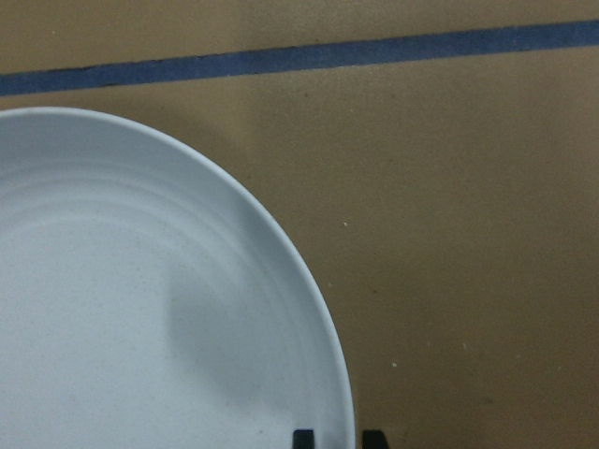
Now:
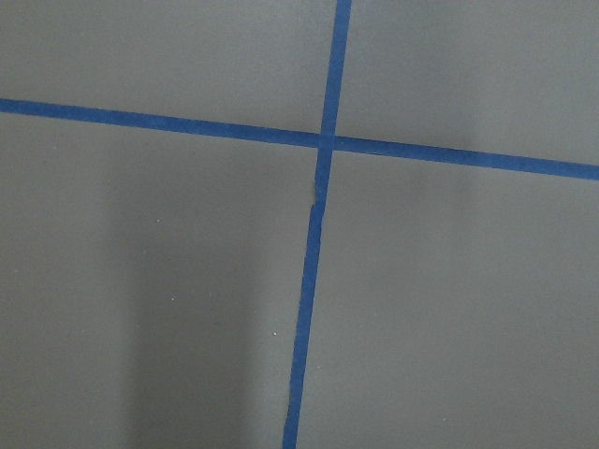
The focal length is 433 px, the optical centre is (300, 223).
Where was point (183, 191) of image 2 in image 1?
[385, 163]
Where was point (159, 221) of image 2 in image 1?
[349, 224]
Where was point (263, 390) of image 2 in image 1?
out of view
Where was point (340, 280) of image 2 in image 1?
out of view
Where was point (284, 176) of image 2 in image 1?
[568, 103]
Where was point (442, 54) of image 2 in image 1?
out of view
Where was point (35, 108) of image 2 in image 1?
[115, 72]
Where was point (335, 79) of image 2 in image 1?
out of view
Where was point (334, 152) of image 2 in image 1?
out of view
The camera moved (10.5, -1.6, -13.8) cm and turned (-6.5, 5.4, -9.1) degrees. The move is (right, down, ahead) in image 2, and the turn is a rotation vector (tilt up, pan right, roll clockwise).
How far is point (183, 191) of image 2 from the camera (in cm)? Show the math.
In image 1: (385, 163)
Lens distortion: small
Without the rotation = (385, 163) rotated by (6.5, -5.4, 9.1) degrees = (357, 125)
Shift in x = 357 - 183 = 174 px
Pixels from centre = 357 - 300 = 57 px
Depth = (focal length * move right - pixels from centre * move ahead) / shift = (433 * 10.5 - 57 * (-13.8)) / 174 = (4546.5 - (-786.6)) / 174 = 5333.1 / 174 = 30.7 cm
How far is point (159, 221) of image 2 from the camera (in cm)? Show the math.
In image 1: (349, 224)
Lens distortion: small
Without the rotation = (349, 224) rotated by (6.5, -5.4, 9.1) degrees = (311, 180)
Shift in x = 311 - 159 = 152 px
Pixels from centre = 311 - 300 = 11 px
Depth = (focal length * move right - pixels from centre * move ahead) / shift = (433 * 10.5 - 11 * (-13.8)) / 152 = (4546.5 - (-151.8)) / 152 = 4698.3 / 152 = 30.9 cm
